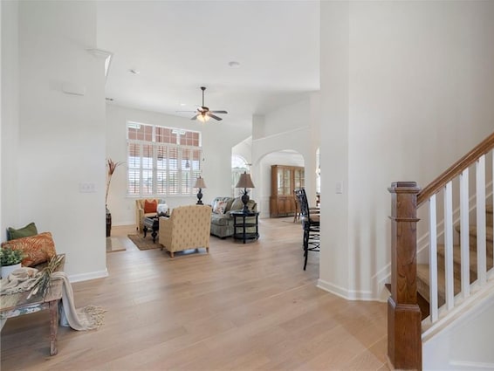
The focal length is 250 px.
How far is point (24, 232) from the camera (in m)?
2.516
